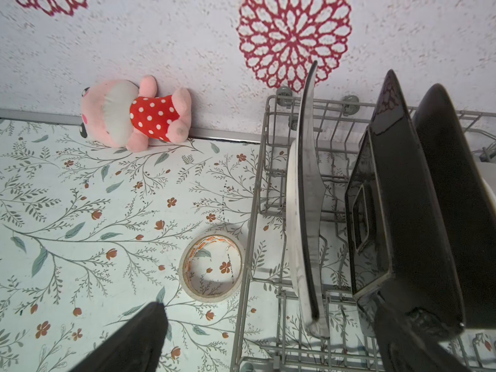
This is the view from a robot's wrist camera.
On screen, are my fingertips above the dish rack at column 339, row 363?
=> Yes.
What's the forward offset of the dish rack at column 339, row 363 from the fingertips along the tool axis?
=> Roughly 0.092 meters.
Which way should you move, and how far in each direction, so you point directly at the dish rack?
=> 0.089 meters to the right / 0.220 meters down.
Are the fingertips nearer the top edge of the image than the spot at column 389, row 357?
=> Yes.
